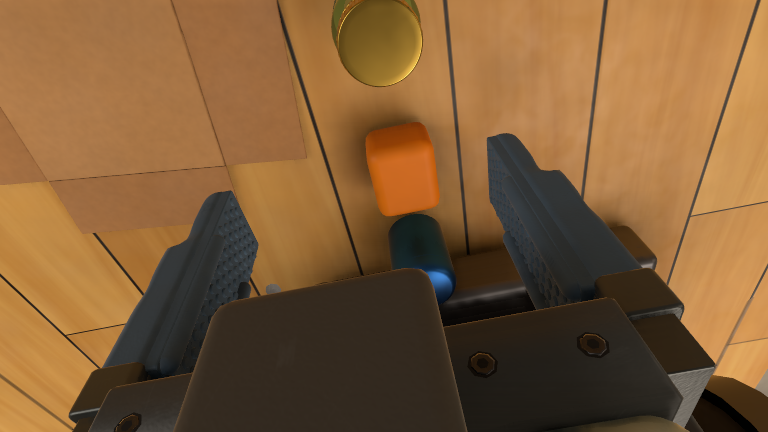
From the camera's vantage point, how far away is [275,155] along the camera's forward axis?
300 millimetres

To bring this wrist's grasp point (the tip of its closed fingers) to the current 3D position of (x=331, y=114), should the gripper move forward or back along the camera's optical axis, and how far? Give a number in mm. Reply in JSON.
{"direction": "forward", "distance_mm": 129}

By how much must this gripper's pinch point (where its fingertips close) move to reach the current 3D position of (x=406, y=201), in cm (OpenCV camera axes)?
(2.3, -0.2, 12.7)

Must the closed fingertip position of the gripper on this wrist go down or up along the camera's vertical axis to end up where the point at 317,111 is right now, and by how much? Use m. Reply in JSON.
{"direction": "up", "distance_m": 0.064}

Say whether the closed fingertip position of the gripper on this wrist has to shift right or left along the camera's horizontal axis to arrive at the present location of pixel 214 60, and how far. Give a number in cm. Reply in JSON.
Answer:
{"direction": "left", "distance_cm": 10.0}

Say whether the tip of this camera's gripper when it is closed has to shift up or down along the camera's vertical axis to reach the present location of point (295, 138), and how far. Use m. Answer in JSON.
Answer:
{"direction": "up", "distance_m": 0.047}

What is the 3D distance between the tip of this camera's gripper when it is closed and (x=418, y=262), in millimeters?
148

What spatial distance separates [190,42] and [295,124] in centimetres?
7.9

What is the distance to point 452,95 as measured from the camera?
285 millimetres

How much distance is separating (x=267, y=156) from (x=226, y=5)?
100 millimetres

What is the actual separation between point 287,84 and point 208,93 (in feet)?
0.17

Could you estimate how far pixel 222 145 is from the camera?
11.51 inches

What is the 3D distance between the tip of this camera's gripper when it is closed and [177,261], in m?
0.07

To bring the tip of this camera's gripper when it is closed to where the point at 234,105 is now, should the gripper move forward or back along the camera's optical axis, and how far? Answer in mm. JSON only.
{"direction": "forward", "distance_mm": 118}

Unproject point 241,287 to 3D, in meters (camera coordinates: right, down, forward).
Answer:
(-0.049, 0.025, 0.142)

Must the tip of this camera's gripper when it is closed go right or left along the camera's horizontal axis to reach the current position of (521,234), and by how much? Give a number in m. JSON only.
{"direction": "right", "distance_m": 0.050}

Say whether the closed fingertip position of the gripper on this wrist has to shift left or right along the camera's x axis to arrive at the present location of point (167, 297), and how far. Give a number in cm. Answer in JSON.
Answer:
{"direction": "left", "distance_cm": 5.0}

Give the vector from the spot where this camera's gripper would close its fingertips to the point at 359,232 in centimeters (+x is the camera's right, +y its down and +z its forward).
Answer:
(-1.4, 2.3, 19.3)

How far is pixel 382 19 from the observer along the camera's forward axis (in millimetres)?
184

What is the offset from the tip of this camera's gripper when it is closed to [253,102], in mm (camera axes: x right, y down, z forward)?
(-81, -68, 118)
